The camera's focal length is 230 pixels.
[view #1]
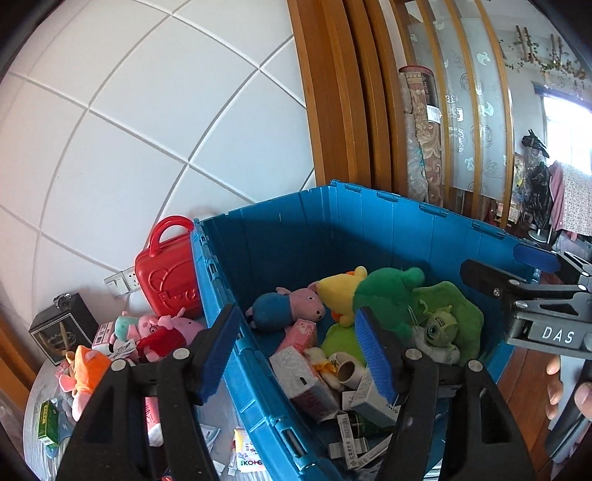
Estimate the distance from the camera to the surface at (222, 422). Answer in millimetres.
333 millimeters

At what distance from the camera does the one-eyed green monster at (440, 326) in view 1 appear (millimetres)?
321 millimeters

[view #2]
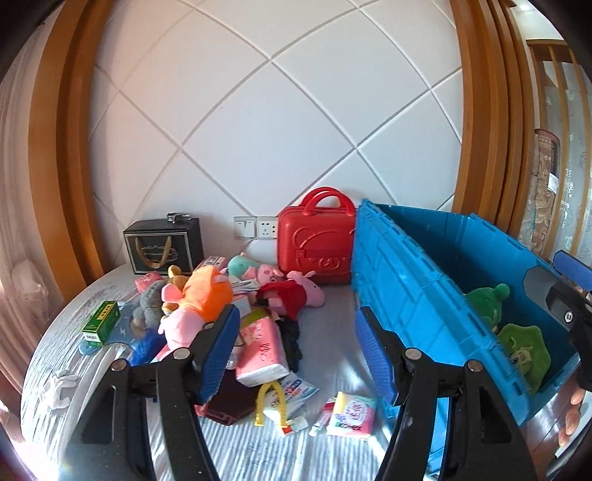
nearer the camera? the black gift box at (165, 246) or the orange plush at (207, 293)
the orange plush

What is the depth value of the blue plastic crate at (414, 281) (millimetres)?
265 millimeters

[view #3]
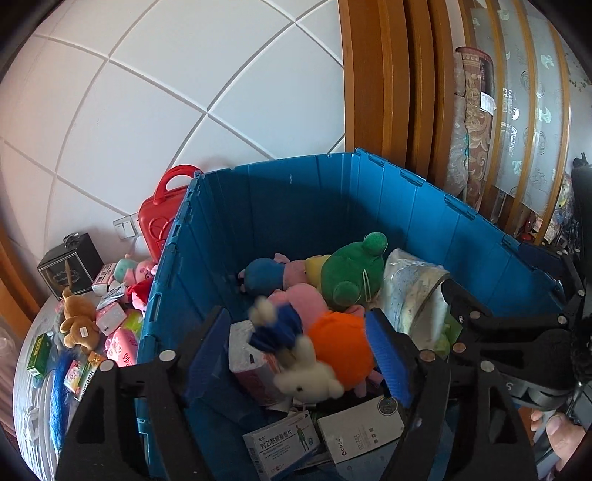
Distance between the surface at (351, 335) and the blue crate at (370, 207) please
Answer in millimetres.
322 millimeters

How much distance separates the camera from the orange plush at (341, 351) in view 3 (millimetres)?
261 millimeters

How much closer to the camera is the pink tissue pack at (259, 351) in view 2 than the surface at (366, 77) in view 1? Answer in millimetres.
305 millimeters

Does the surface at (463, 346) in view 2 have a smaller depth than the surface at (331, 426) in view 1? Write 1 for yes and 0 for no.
1

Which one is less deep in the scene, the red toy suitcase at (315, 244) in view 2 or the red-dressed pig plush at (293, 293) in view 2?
the red-dressed pig plush

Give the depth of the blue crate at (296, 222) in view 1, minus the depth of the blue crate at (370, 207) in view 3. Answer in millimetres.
118 millimeters

